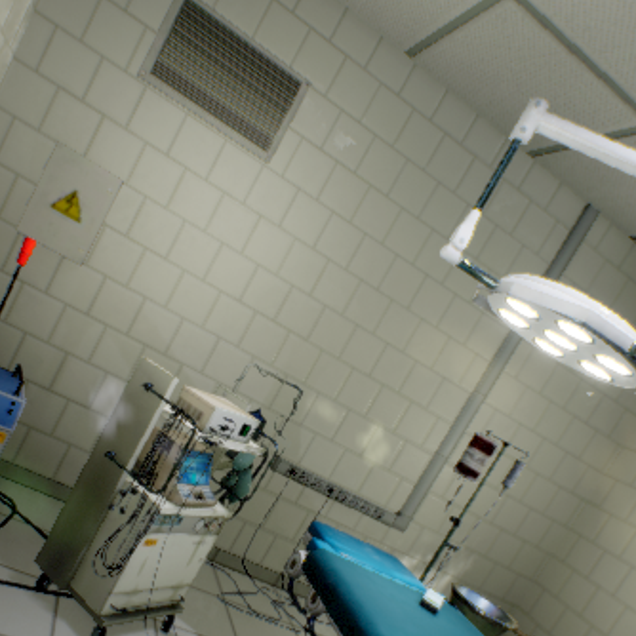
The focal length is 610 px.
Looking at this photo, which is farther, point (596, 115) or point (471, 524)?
point (471, 524)

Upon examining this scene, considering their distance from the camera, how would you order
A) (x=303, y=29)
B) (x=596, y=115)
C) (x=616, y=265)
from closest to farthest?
(x=596, y=115)
(x=303, y=29)
(x=616, y=265)

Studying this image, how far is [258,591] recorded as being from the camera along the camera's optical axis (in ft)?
12.2

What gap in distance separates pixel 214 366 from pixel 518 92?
226 centimetres

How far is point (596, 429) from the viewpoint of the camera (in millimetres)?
4738

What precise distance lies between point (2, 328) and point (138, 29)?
68.9 inches

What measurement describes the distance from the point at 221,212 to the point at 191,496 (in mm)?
1785

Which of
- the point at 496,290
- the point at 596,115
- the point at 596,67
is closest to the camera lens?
the point at 496,290

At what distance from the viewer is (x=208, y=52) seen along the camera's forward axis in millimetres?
3566

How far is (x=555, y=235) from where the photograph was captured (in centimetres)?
441

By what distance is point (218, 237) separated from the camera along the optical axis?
145 inches

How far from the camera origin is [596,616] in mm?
4172

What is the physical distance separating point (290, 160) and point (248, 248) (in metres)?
0.55

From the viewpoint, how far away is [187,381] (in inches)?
146

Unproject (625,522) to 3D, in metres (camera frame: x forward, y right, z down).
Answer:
(4.44, 2.21, 1.51)

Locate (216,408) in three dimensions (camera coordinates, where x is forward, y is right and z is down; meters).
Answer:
(2.45, -0.42, 0.38)

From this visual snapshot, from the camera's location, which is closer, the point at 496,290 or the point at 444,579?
the point at 496,290

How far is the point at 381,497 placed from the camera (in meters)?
4.22

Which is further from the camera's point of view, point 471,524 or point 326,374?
point 471,524

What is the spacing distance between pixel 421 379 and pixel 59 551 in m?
2.61

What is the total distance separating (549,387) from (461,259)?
274cm

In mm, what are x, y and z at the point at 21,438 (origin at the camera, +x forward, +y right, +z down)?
(3408, -1767, 723)

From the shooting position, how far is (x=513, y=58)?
3429mm
